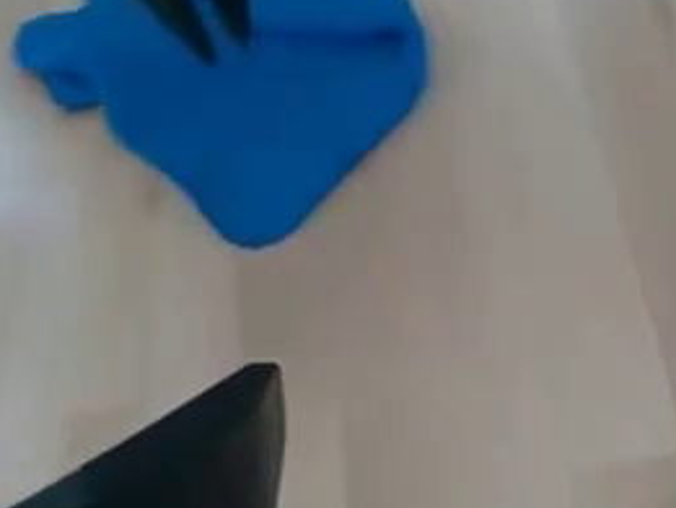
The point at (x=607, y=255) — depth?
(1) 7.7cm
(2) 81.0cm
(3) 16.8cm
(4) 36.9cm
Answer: 4
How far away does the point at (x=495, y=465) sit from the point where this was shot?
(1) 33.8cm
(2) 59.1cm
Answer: 1
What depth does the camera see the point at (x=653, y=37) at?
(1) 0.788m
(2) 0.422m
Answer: 2
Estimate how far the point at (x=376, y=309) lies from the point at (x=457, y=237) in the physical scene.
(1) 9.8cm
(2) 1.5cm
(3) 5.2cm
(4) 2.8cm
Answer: 3
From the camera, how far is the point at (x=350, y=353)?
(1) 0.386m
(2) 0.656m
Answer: 1
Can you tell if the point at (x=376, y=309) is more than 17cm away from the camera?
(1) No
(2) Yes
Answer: 2
